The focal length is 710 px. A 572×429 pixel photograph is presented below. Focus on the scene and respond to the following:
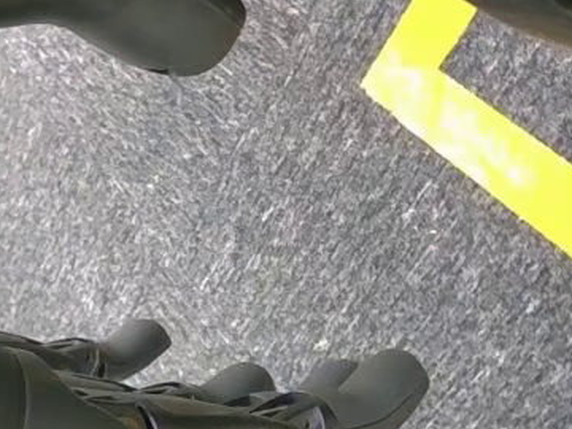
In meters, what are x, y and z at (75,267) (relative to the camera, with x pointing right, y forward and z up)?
(-0.304, 1.008, -0.077)

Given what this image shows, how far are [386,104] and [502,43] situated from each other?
12.2cm

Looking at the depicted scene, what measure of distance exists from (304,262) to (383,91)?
201mm

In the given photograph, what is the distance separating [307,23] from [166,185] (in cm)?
27.6

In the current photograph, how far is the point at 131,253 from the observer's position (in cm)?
93.5

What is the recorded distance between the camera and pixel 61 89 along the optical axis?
1.000m

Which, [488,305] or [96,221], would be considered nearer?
[488,305]

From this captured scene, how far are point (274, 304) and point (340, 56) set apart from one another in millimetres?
280

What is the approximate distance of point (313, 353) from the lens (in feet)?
2.541

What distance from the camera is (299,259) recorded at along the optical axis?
2.547 ft

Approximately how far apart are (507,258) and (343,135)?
0.202 meters

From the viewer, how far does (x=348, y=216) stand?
0.736 m

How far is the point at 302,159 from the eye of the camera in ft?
2.508

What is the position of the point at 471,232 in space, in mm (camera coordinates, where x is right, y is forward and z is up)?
(167, 661, -16)

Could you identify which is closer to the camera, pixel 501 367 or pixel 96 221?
pixel 501 367

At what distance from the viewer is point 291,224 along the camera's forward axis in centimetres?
77.8

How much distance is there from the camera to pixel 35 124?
1039 mm

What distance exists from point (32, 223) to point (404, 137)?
0.629 m

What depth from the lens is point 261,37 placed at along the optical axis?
0.784 meters

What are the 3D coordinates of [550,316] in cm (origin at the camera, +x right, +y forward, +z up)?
(22.4, 62.4, -8.7)
